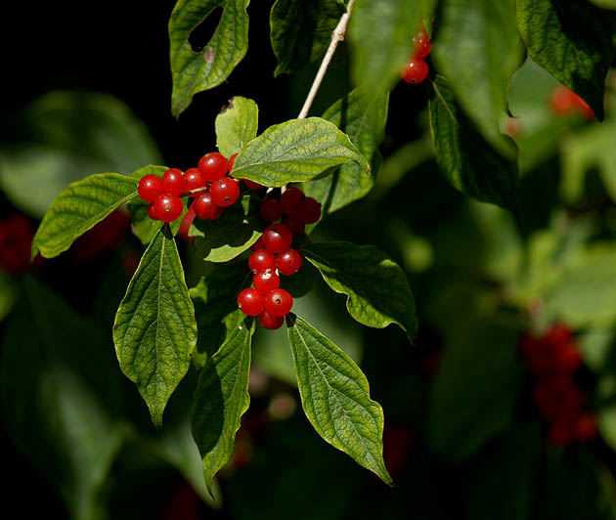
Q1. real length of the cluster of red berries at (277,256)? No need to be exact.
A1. 0.03 m

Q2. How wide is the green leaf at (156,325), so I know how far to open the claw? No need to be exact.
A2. 0.02 m

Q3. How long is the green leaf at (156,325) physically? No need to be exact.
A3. 0.05 m

